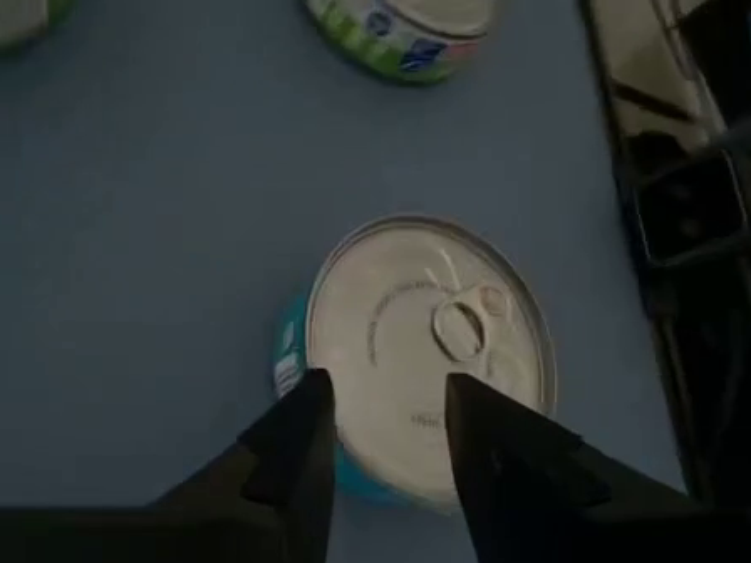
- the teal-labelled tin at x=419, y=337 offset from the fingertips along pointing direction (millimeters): 53
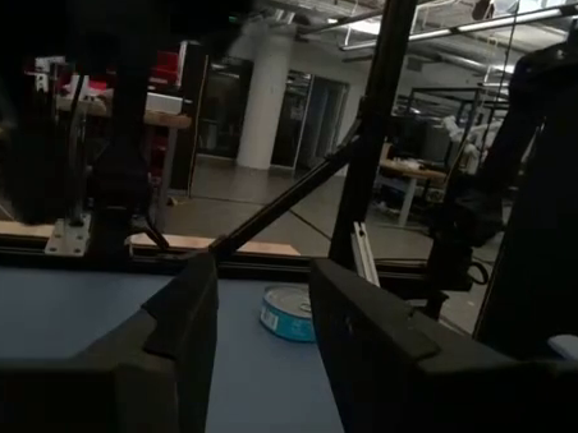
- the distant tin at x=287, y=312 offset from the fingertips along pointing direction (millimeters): 307
